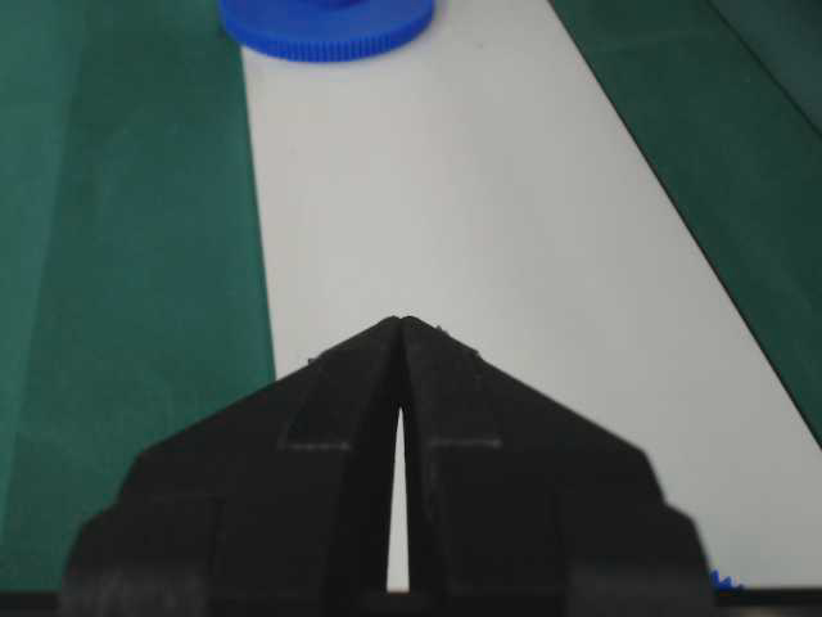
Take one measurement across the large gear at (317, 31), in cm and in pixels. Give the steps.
Physical size ≈ 12.8 cm
Edges: (226, 31), (423, 31)
Size in pixels = 423 − 226 = 197 px
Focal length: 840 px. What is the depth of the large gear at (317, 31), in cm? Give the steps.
Depth = focal length × physical size / size in pixels = 840 × 12.8 / 197 = 54.6 cm
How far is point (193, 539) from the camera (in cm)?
6.9
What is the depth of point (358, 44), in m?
0.523
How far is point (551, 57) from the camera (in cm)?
53.1
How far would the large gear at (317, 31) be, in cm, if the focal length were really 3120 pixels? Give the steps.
Depth = focal length × physical size / size in pixels = 3120 × 12.8 / 197 = 202.7 cm
